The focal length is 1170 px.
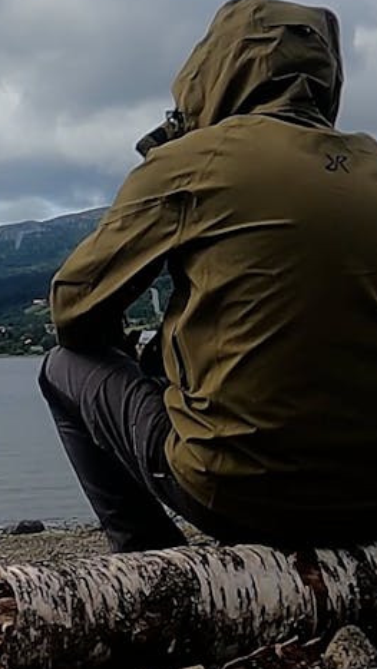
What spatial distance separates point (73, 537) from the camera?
12.9 meters

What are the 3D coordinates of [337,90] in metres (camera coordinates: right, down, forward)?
(0.58, -0.95, 4.65)

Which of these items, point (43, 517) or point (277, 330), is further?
point (43, 517)

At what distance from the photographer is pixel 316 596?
4.30m

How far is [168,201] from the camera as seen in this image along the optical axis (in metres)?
4.17

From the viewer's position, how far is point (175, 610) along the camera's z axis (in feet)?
13.6

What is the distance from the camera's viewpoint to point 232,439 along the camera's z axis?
407 centimetres

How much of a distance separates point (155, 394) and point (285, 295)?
0.91 m

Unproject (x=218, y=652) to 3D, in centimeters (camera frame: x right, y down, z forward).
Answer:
(11, 116, 421)

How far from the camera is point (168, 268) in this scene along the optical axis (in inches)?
171

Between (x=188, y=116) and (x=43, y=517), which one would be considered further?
(x=43, y=517)

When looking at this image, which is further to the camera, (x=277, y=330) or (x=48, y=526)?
(x=48, y=526)

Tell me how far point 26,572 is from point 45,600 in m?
0.17

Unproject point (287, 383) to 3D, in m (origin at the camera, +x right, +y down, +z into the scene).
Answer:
(0.34, 0.17, 4.02)

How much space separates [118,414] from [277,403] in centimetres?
101

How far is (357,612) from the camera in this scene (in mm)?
4384

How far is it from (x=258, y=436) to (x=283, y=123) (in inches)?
43.8

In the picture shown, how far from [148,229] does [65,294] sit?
57cm

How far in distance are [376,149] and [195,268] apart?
846 millimetres

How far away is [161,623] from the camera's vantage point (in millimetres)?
4130

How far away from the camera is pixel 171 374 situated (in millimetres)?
4397
